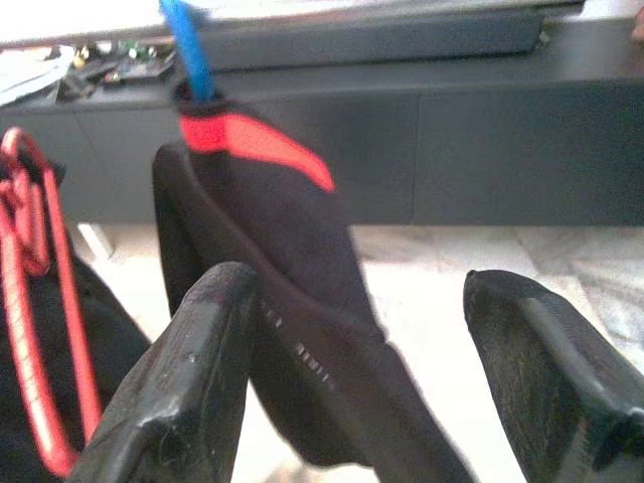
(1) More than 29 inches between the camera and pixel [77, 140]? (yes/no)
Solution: yes
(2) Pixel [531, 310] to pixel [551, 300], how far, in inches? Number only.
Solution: 0.2
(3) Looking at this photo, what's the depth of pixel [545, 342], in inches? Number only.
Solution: 2.7
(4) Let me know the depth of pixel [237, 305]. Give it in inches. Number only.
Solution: 3.1
